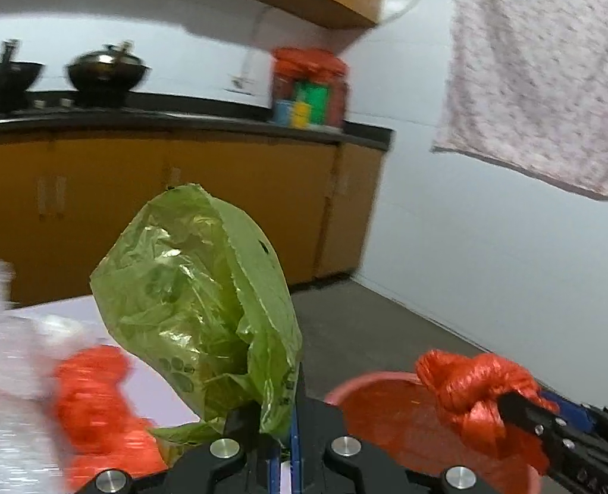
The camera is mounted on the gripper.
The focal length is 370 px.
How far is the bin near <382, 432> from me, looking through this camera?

0.471 meters

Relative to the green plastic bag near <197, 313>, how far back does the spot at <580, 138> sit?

1.027 meters

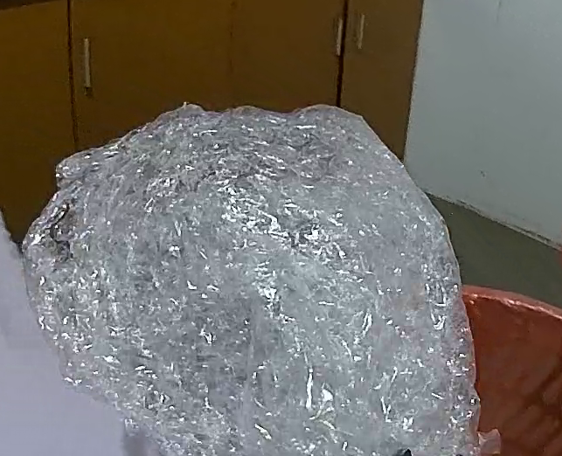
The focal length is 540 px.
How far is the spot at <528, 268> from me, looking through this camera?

1.408 meters

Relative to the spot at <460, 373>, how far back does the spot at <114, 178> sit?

0.022 meters

